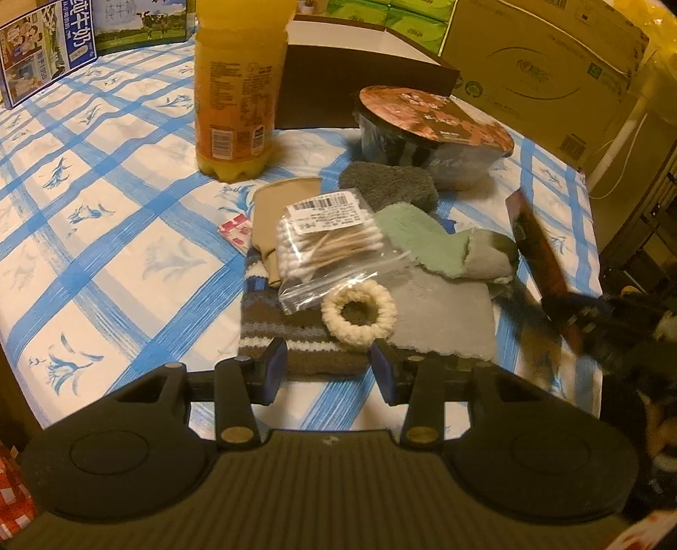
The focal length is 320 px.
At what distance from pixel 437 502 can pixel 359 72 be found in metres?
0.41

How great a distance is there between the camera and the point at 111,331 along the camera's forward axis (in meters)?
0.20

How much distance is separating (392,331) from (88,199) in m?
0.33

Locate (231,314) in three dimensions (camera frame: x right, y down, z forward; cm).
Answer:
(-7.4, 3.5, 22.7)

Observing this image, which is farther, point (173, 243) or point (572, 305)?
point (173, 243)

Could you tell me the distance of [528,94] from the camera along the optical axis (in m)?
0.50

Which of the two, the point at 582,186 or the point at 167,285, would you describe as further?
the point at 582,186

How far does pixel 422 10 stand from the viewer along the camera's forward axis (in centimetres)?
48.9

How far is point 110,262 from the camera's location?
228 mm

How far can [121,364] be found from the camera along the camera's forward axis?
7.22 inches

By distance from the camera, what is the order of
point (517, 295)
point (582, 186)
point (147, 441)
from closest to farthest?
point (147, 441), point (517, 295), point (582, 186)

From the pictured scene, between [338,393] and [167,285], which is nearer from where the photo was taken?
[338,393]

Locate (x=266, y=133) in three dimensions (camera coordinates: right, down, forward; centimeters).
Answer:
(-6.4, -13.6, 29.6)

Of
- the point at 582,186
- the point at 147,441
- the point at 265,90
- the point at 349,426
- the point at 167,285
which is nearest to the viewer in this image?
the point at 147,441

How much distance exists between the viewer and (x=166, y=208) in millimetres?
274

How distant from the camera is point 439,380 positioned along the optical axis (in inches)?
3.30

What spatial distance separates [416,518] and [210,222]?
28.0cm

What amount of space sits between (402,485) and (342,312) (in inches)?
6.42

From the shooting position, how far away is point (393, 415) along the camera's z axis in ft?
0.67

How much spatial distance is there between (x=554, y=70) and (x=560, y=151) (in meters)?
0.19

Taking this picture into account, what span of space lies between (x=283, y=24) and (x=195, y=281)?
0.760ft

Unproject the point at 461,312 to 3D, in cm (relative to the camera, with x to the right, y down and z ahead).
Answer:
(8.9, 3.1, 20.1)

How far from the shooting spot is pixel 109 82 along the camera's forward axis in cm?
43.2
